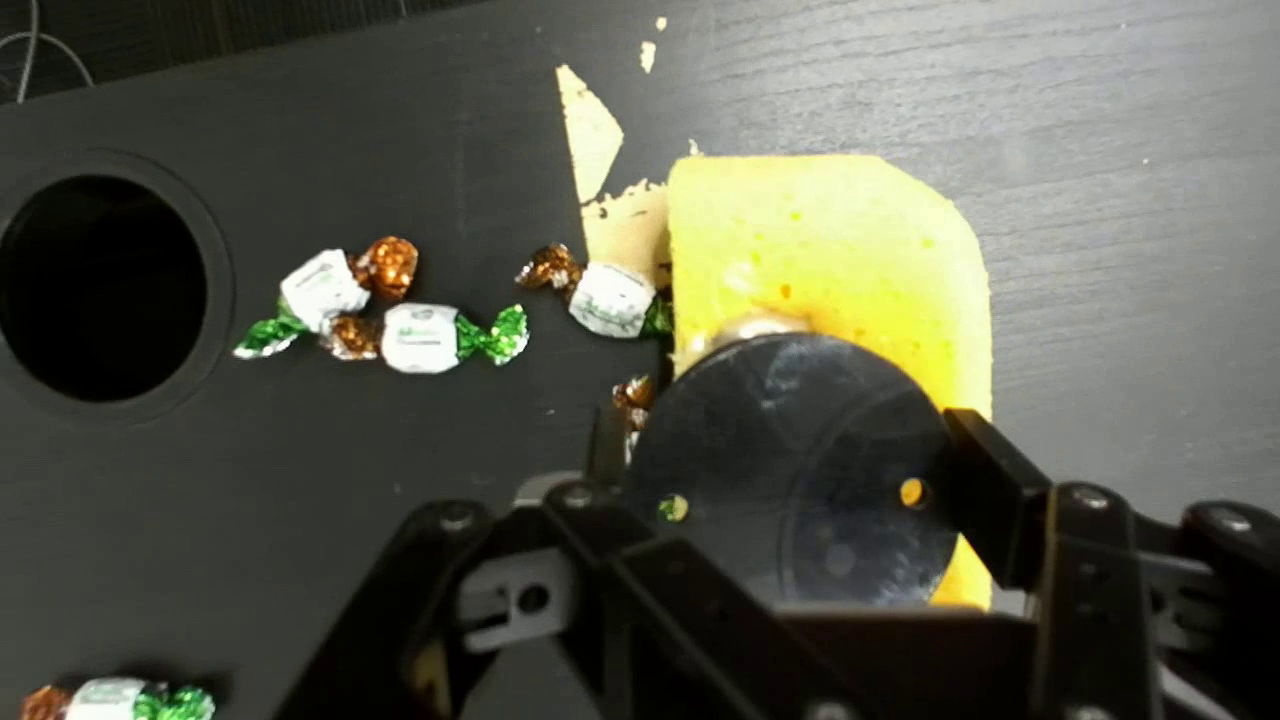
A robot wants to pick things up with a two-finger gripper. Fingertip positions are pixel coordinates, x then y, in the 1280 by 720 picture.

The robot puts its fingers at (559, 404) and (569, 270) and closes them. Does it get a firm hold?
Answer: No

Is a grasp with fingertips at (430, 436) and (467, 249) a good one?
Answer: Yes

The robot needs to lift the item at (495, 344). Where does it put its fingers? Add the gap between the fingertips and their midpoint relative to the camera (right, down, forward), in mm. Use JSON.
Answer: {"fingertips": [[455, 271], [458, 405]], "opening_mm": 41, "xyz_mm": [-58, -7, 226]}

